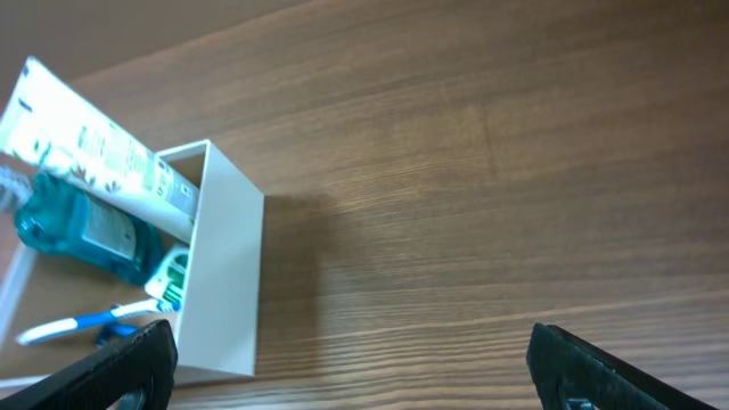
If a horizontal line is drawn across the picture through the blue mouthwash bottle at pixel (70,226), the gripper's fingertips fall below it.
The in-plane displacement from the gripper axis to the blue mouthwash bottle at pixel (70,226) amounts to 25 cm left and 7 cm down.
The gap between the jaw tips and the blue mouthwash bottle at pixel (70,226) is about 33 cm.
